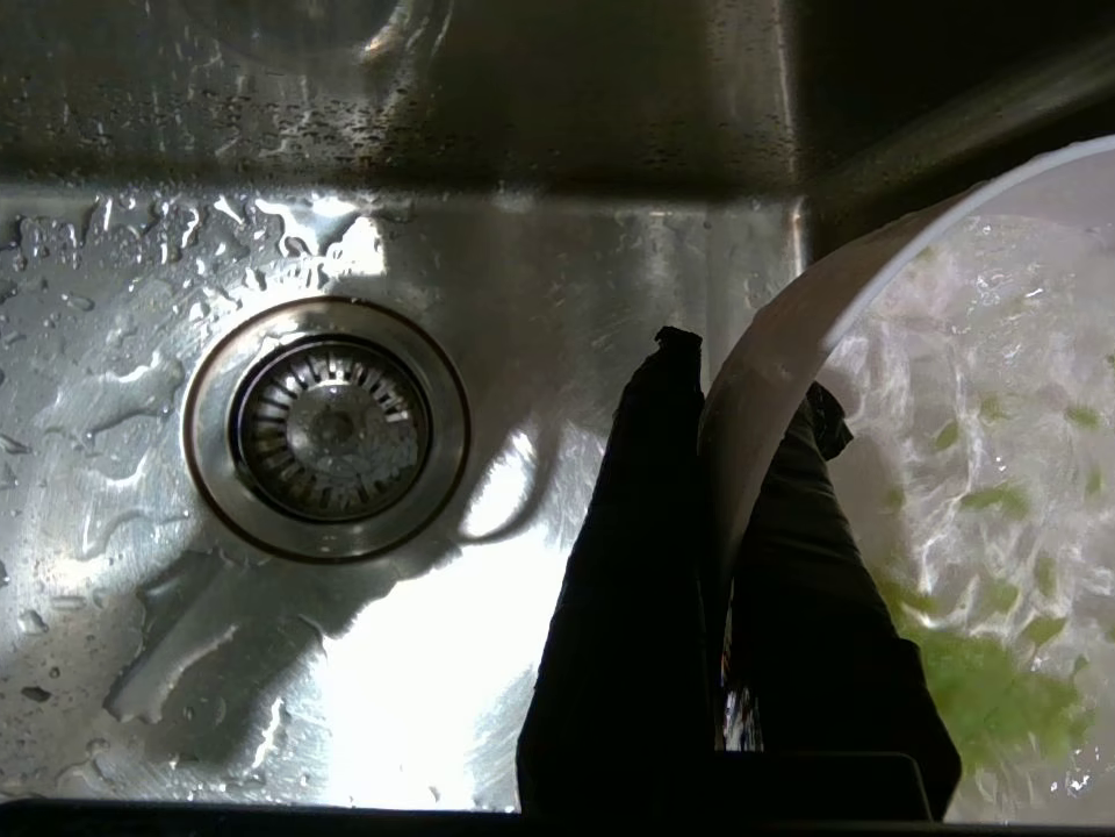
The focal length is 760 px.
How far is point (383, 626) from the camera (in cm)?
33.3
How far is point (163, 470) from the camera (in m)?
0.302
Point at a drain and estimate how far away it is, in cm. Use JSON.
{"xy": [323, 434], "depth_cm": 32.6}
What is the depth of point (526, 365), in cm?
34.4
